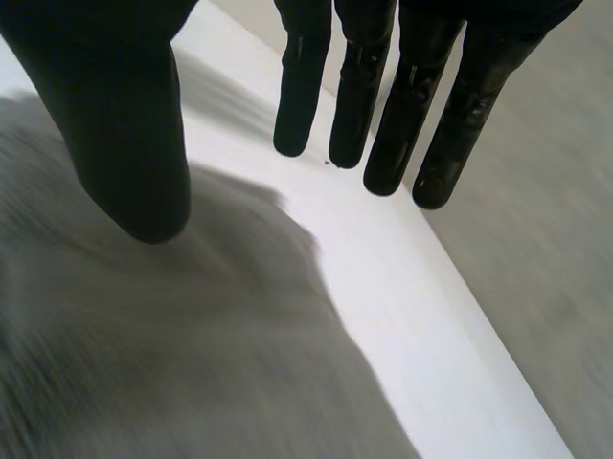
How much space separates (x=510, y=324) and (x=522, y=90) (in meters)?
0.428

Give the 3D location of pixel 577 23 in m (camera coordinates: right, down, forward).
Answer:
(0.479, -0.355, 0.654)

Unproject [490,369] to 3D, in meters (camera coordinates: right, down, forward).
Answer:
(0.251, 0.192, 0.501)

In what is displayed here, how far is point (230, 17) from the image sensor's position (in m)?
0.640

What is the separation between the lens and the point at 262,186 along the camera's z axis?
343 mm

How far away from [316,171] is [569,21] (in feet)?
1.896

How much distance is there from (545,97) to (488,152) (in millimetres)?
129

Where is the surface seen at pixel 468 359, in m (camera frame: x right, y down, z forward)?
(0.206, 0.165, 0.465)

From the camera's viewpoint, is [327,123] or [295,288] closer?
[295,288]

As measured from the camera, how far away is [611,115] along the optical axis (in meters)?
0.596

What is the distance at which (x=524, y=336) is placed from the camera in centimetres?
61.1

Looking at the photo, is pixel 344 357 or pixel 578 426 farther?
pixel 578 426

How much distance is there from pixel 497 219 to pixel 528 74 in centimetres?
27.9

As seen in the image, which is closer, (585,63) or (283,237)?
(283,237)

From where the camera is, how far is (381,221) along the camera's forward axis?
0.540 meters

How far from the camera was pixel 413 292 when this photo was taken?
461 mm

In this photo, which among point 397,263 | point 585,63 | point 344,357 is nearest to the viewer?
point 344,357

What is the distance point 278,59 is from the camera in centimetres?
69.5

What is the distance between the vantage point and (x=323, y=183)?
1.509ft

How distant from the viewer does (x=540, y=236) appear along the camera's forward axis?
627mm

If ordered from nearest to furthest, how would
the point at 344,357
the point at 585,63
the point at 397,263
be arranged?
1. the point at 344,357
2. the point at 397,263
3. the point at 585,63

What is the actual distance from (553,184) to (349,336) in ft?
1.752

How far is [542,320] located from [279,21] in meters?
0.680
